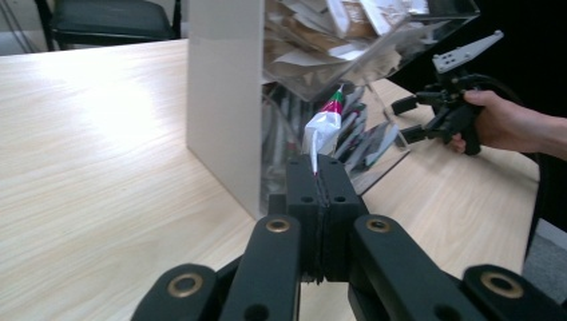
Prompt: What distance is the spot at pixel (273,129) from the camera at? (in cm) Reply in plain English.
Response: The spot at pixel (273,129) sits 21.9 centimetres from the camera.

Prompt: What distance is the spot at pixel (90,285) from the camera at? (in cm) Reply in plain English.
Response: The spot at pixel (90,285) sits 20.0 centimetres from the camera.

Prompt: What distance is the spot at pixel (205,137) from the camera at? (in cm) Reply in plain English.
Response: The spot at pixel (205,137) sits 28.5 centimetres from the camera.

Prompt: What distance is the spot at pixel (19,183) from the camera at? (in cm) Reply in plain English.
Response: The spot at pixel (19,183) sits 24.0 centimetres from the camera.

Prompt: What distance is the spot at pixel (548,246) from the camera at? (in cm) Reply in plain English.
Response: The spot at pixel (548,246) sits 137.9 centimetres from the camera.

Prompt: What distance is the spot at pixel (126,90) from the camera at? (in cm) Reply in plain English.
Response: The spot at pixel (126,90) sits 36.8 centimetres from the camera.

